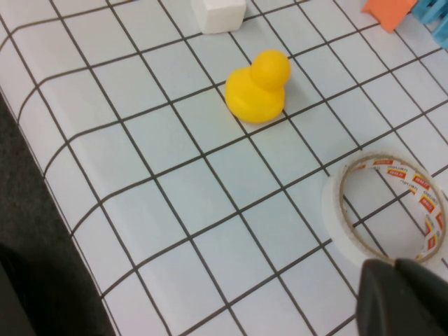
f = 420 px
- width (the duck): 2in
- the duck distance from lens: 12in
